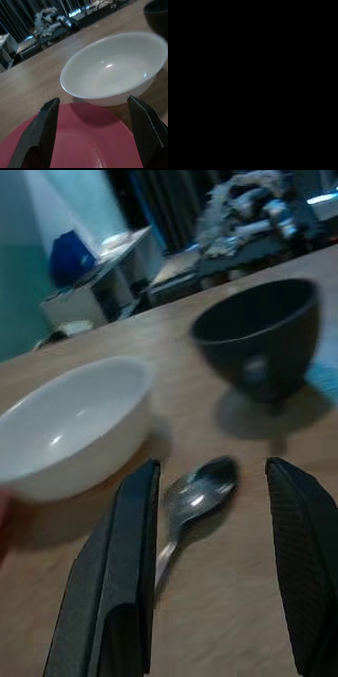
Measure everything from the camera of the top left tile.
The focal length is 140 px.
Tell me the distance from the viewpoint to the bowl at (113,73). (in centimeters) 22.5
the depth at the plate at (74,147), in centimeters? 16.6
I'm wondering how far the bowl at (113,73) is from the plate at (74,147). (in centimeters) 12.2
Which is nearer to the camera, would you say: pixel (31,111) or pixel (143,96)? pixel (143,96)
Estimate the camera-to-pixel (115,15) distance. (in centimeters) 47.7
